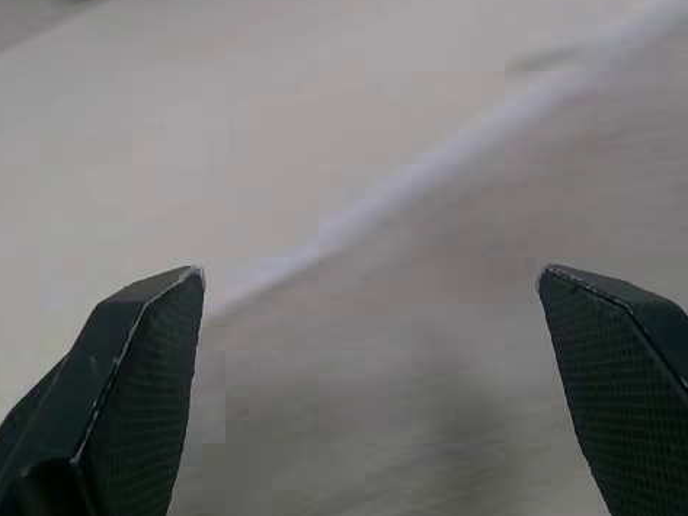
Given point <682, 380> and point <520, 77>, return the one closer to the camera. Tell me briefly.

Point <682, 380>.

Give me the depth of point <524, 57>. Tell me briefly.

Estimated at 0.236 m.

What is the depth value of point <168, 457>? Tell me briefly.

Approximately 0.079 m.

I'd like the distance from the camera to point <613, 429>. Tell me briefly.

0.081 m from the camera.

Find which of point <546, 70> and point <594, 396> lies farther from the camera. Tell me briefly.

My answer is point <546, 70>.

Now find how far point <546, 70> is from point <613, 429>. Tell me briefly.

Around 0.180 m.

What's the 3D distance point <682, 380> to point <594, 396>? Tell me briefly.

They're about 0.022 m apart.

